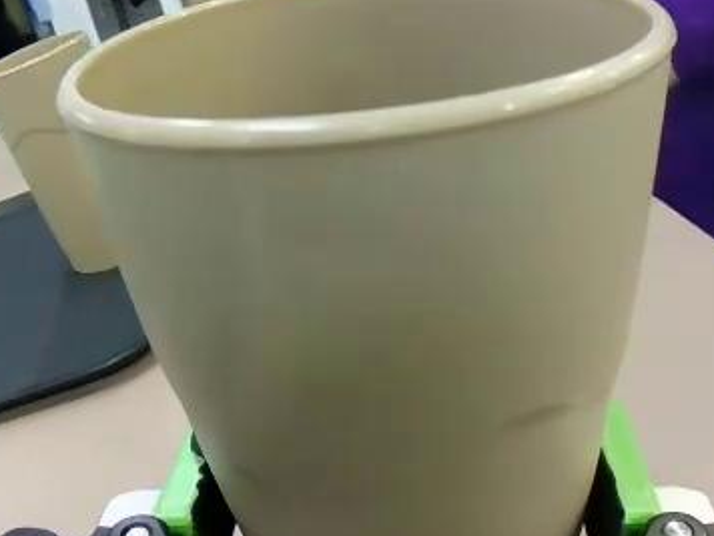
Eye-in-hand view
the spot at pixel <394, 25> observed depth	12.5 centimeters
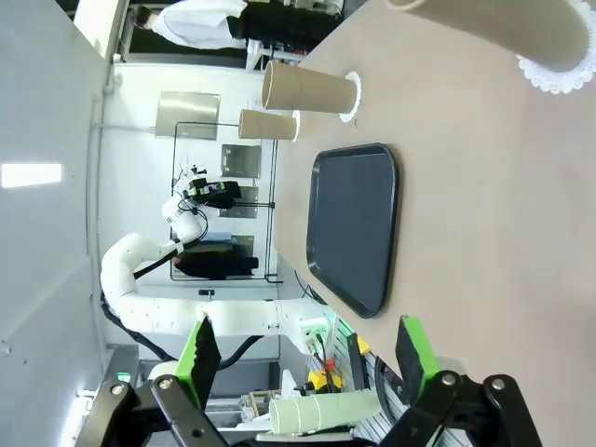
the spot at pixel <235, 152> observed depth	412.4 centimeters
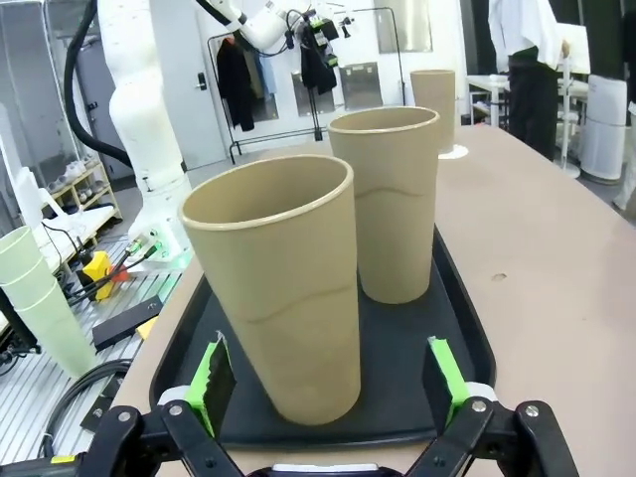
the spot at pixel <38, 391> observed depth	44.5 centimeters
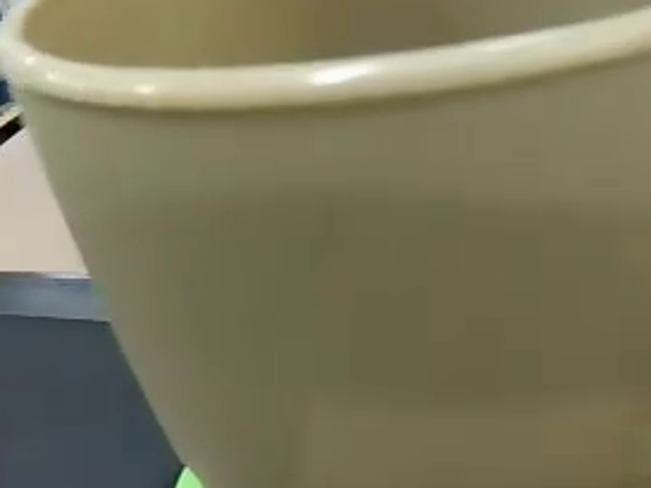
the spot at pixel <635, 348> observed depth	6.8 centimeters
